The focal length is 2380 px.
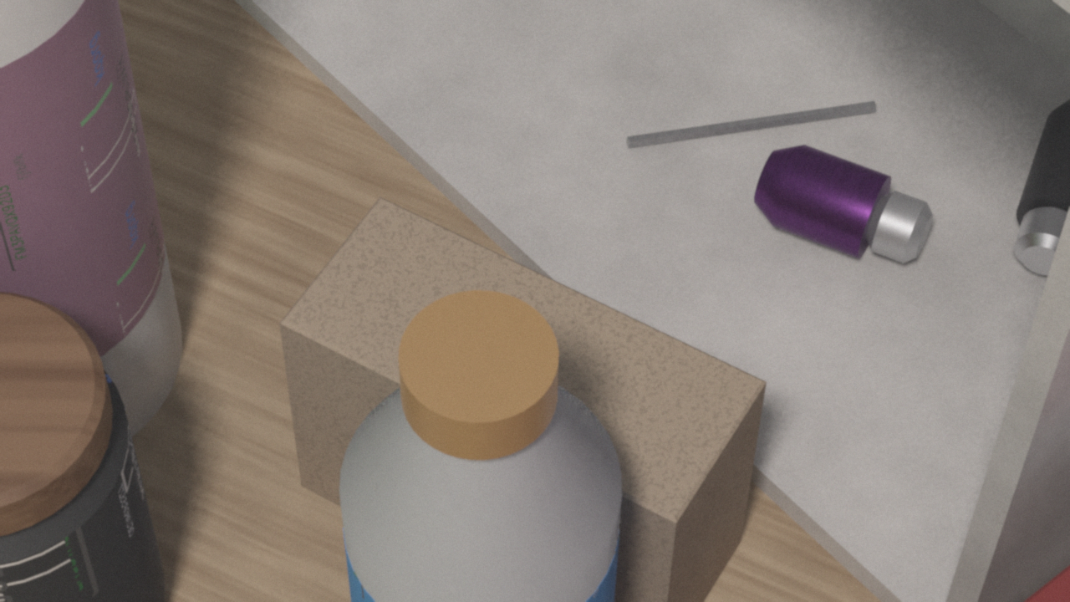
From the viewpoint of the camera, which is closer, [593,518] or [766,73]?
[593,518]

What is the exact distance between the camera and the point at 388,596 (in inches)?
18.71

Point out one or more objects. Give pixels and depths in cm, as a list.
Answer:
- bottle (481, 469): 45.1 cm

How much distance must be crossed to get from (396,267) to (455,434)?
118 mm

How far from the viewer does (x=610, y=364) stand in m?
0.537

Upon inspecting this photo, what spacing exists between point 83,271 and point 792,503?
0.184m

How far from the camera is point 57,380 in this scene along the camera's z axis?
506mm

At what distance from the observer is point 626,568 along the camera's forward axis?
1.775 feet

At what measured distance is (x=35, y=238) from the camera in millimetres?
531

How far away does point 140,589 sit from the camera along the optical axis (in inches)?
21.71

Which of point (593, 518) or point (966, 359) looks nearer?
point (593, 518)

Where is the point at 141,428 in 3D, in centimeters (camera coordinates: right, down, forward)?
(-10.1, 3.3, 61.2)

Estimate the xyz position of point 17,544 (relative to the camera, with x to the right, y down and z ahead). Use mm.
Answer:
(-109, 52, 503)

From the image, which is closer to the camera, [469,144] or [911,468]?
[911,468]

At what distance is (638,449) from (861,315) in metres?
0.124

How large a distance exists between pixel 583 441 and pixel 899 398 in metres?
0.165

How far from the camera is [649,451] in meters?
0.524

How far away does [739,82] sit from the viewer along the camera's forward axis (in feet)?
2.207
